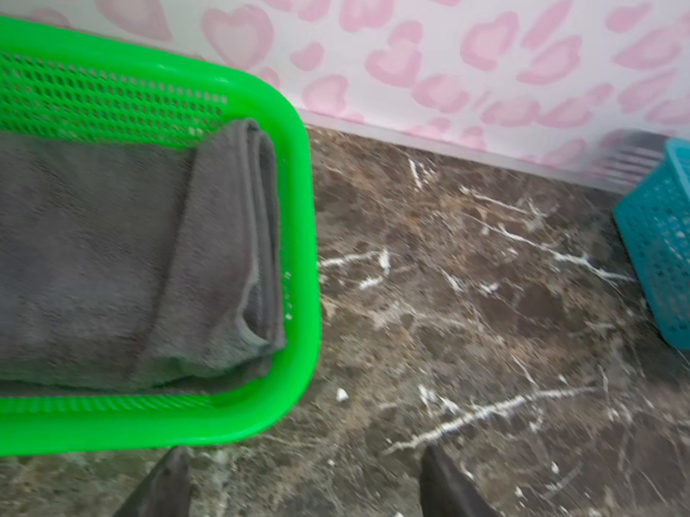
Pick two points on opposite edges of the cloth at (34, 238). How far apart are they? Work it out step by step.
Physical size ≈ 18.3 cm
Opposite edges: (34, 137), (34, 394)
Size in pixels = 394 - 137 = 257 px
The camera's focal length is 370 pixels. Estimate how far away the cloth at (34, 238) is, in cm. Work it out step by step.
Depth = focal length · physical size / size in pixels = 370 · 18.3 / 257 = 26.3 cm
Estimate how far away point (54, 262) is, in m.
0.27
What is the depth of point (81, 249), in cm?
27.2
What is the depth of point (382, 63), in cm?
42.3
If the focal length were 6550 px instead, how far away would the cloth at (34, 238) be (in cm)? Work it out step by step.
Depth = focal length · physical size / size in pixels = 6550 · 18.3 / 257 = 466.4 cm
